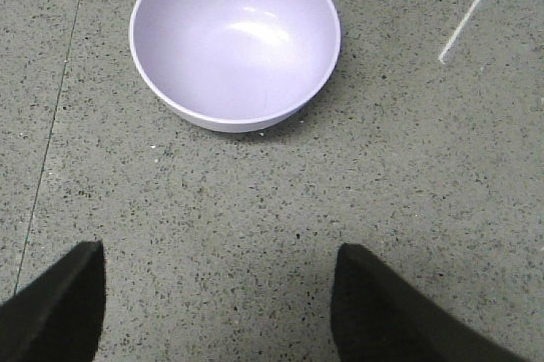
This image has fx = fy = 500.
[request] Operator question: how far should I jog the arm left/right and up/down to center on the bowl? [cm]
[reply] The horizontal and vertical correction to target the bowl is 1.2 cm to the right and 2.2 cm up.
